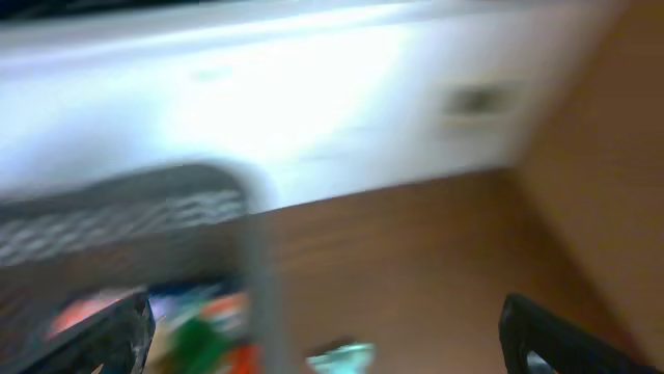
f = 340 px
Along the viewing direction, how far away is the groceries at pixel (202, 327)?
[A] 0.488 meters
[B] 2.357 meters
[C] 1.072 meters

[A] 0.488 meters

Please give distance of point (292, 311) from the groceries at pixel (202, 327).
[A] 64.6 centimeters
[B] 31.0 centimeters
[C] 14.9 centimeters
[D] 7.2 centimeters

[C] 14.9 centimeters

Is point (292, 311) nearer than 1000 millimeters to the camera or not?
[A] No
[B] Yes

[B] Yes

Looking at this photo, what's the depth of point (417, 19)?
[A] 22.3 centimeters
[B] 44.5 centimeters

[B] 44.5 centimeters

